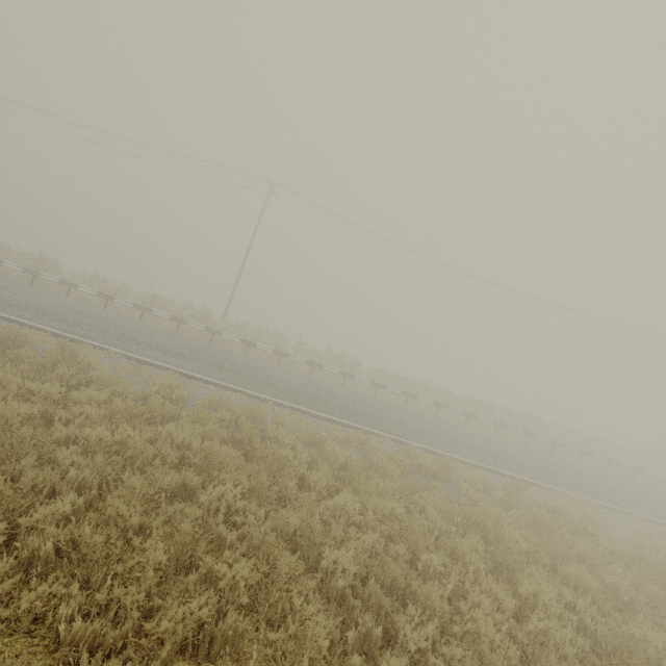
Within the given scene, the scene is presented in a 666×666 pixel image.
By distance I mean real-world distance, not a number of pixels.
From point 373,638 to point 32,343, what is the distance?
1052 cm

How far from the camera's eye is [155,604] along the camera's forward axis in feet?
11.4

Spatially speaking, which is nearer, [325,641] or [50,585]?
[325,641]

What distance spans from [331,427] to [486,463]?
21.4 feet

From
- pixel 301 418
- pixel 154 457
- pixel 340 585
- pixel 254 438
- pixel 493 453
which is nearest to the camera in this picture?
pixel 340 585

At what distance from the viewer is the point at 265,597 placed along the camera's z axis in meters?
3.86

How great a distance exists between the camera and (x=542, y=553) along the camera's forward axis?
22.2 ft

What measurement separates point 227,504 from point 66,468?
250cm

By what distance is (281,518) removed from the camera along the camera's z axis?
16.8ft

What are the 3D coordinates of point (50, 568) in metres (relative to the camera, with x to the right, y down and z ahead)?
(-3.01, 2.51, 3.54)

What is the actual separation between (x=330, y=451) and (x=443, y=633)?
13.2ft

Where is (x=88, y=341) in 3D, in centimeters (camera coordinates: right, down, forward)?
(-822, 30, 1122)

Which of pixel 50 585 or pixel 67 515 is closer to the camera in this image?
pixel 50 585

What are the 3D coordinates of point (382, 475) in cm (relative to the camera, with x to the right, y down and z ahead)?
(123, 354, 830)

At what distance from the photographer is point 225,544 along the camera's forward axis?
183 inches

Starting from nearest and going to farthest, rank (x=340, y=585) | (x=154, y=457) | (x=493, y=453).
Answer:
(x=340, y=585)
(x=154, y=457)
(x=493, y=453)

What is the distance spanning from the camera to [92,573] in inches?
135

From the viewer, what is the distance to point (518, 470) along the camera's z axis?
528 inches

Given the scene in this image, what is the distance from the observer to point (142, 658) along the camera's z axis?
3092mm

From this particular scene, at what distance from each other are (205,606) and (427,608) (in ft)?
9.40

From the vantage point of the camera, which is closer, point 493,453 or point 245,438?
point 245,438

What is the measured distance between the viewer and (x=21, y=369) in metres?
6.98

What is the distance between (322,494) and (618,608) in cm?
600
